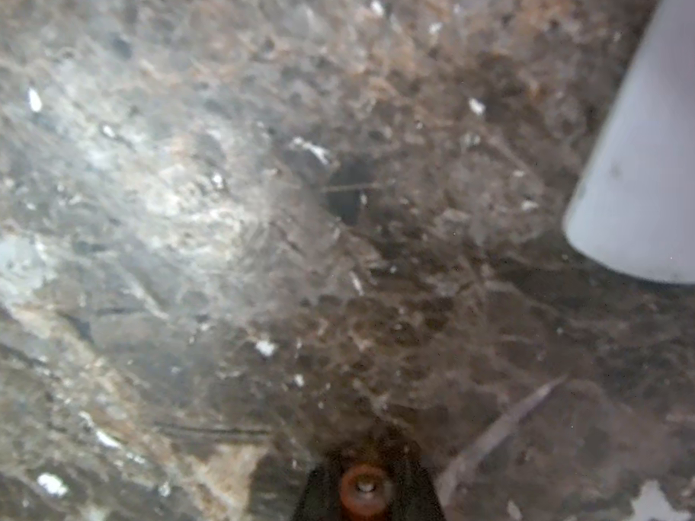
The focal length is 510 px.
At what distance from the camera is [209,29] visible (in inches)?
2.93

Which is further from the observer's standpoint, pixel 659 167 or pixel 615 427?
pixel 615 427

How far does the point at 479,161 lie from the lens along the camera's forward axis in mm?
79

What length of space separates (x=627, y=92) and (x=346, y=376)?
62mm

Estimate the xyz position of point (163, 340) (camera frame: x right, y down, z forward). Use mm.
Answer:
(-33, 13, 94)

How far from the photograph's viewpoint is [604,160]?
0.073m

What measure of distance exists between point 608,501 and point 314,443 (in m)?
0.056

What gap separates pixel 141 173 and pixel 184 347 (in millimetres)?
30

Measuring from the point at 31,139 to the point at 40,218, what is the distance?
0.50 inches

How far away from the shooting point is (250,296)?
90mm

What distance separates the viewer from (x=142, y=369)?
97 mm

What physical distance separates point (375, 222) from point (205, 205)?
0.092 feet

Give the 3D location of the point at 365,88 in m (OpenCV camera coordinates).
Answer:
(0.003, -0.025, 0.076)

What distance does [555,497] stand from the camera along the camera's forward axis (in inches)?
3.97

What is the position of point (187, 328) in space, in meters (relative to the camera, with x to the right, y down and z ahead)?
(-0.028, 0.011, 0.093)

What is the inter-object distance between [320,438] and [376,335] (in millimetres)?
23

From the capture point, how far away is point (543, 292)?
86 millimetres

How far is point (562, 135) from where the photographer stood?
7.7 centimetres

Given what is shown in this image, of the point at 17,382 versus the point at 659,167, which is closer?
the point at 659,167

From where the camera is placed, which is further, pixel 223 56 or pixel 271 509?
pixel 271 509

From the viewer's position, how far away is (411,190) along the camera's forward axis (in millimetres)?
81
